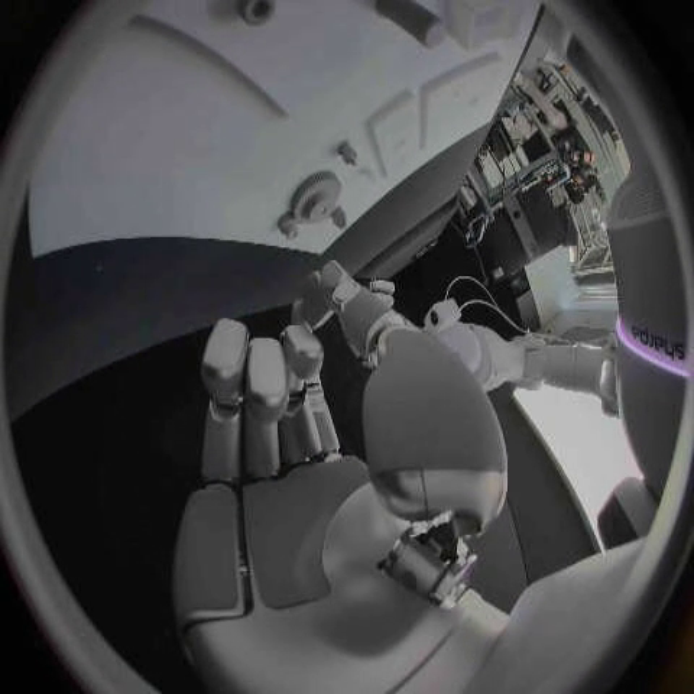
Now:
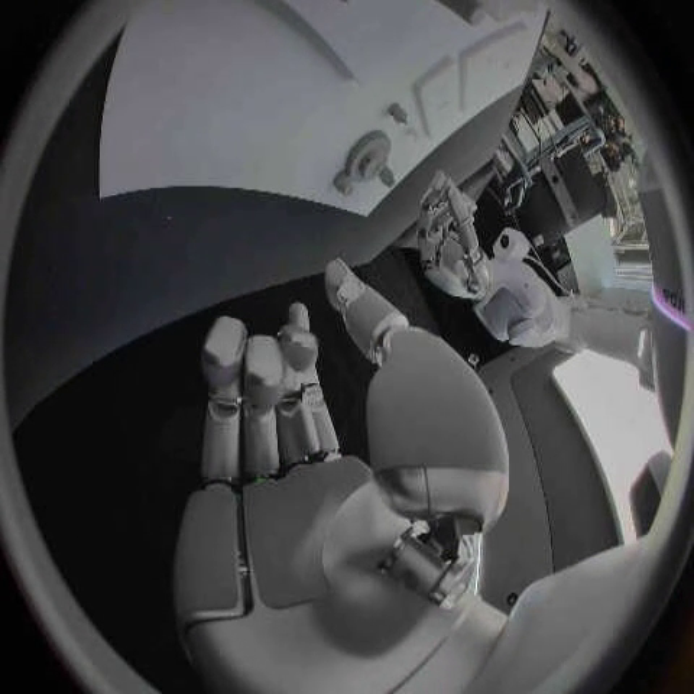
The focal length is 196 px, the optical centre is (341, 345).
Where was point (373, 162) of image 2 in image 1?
[320, 204]
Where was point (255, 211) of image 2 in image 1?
[193, 256]
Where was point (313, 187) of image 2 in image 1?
[252, 230]
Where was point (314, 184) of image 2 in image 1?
[254, 227]
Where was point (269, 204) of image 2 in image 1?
[208, 248]
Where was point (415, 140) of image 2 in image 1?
[370, 181]
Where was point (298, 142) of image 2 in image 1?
[233, 186]
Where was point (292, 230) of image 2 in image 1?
[238, 272]
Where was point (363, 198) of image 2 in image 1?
[315, 239]
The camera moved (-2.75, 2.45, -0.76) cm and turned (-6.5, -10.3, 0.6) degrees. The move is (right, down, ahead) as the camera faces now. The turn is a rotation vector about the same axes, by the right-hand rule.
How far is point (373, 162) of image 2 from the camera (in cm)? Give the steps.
Same point in image 1: (320, 204)
Lens distortion: too large to triangulate
Estimated depth ≈ 18.1 cm
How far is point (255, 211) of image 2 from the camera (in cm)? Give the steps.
Same point in image 1: (193, 256)
Lens distortion: too large to triangulate
Estimated depth ≈ 17.5 cm
